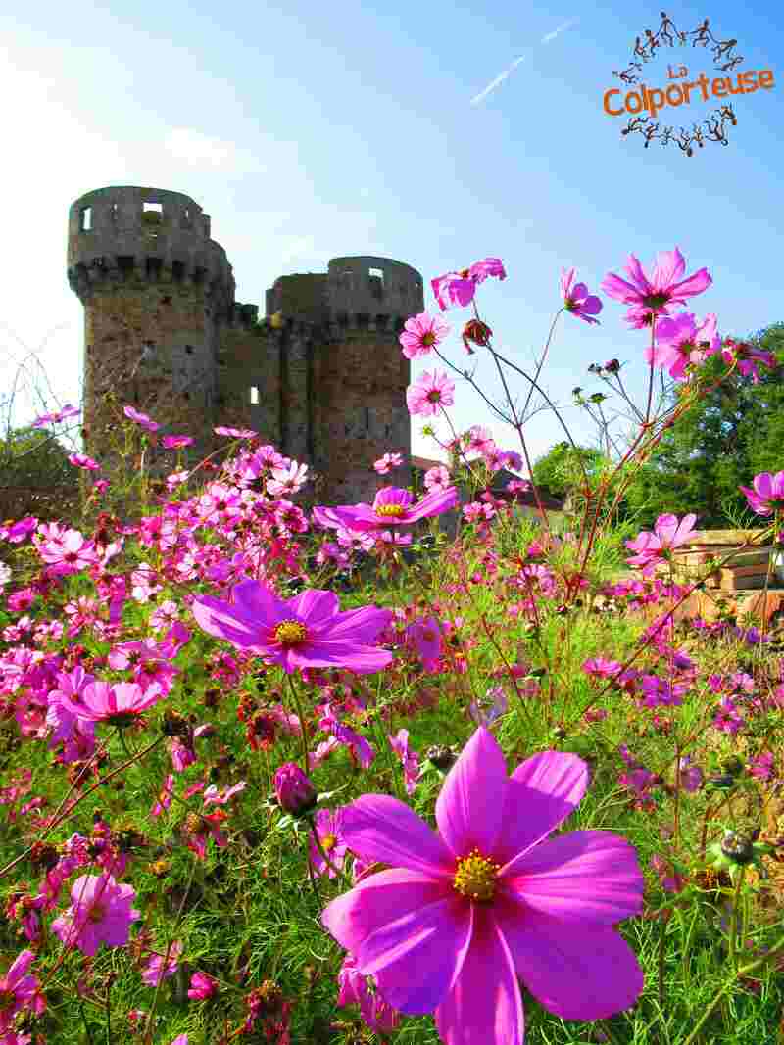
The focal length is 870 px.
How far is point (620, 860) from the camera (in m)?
0.296
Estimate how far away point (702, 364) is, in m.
0.398
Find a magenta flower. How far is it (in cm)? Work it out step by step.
Position in the image: (296, 628)
Endpoints: (191, 607), (390, 653)
Span in the image = sqrt((390 - 191)**2 + (653 - 607)**2) = 204 px
Real span ~ 7.5 cm
Distance from the camera = focal length * real span / span in the image = 870 * 7.5 / 204 = 32.0 cm
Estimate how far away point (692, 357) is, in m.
0.396
